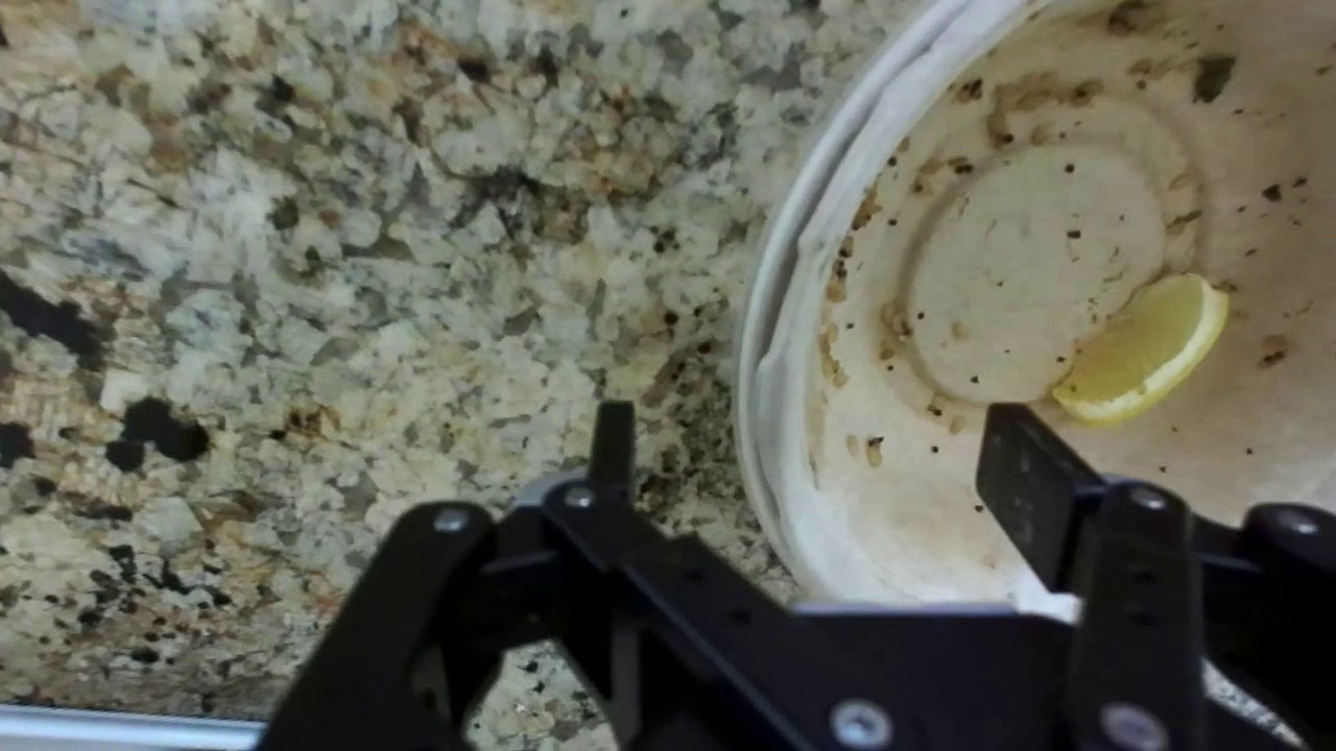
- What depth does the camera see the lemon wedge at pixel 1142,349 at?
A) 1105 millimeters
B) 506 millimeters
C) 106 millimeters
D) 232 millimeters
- D)
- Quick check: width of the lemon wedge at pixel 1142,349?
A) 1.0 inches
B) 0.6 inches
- A)
